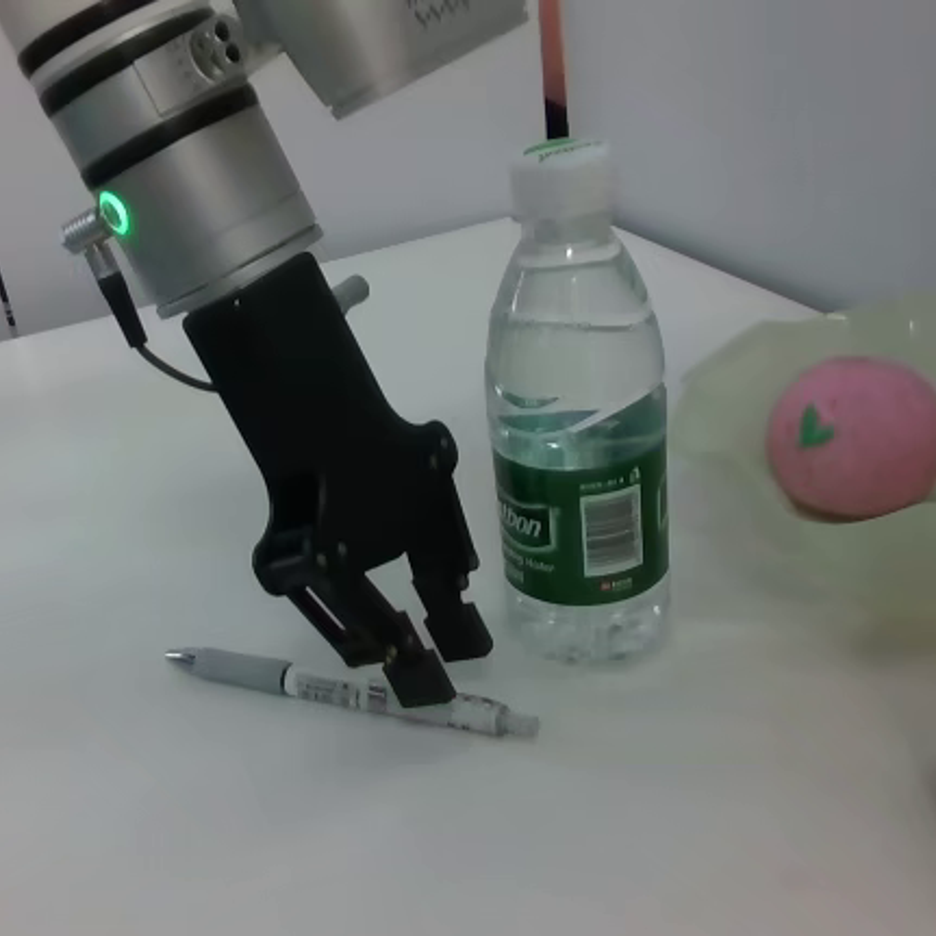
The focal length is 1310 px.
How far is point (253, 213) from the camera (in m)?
0.37
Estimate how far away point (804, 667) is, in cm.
45.8
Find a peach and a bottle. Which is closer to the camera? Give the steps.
Peach: pixel (858, 439), depth ~ 50.5 cm
Bottle: pixel (576, 413), depth ~ 42.0 cm
Comparison: 42.0 < 50.5
Closer to the camera: bottle
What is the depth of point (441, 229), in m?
0.97
